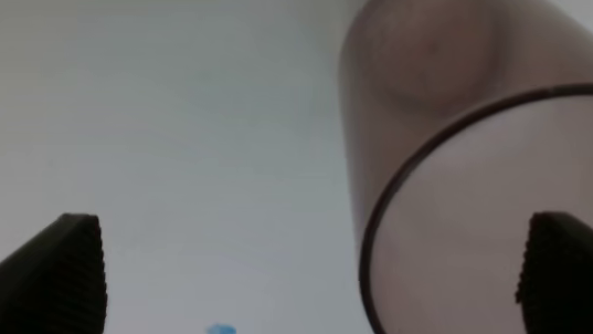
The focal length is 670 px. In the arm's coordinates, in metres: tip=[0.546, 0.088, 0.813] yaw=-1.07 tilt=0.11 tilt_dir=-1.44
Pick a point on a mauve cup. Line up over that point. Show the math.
Mauve cup: at (457, 73)
Where the gripper would land: (277, 51)
Gap right in the image ≈ 0.051 m
Gap up in the image ≈ -0.003 m
Image right, in the arm's axes = (cos(yaw), sin(yaw)) = (cos(-1.07), sin(-1.07)) = (0.480, -0.877)
Image up, in the arm's axes = (-sin(yaw), cos(yaw)) = (0.877, 0.480)
Move = gap right × image right + gap up × image up = 0.051 × (0.480, -0.877) + (-0.003) × (0.877, 0.480) = (0.022, -0.046) m
Target = tip + move = (0.546, 0.088) + (0.022, -0.046) = (0.568, 0.042) m
Distance to move = √(0.022² + (-0.046)²) = 0.051 m
Lined up before the move (within 0.02 m)? 0.051 ≥ 0.02, so no
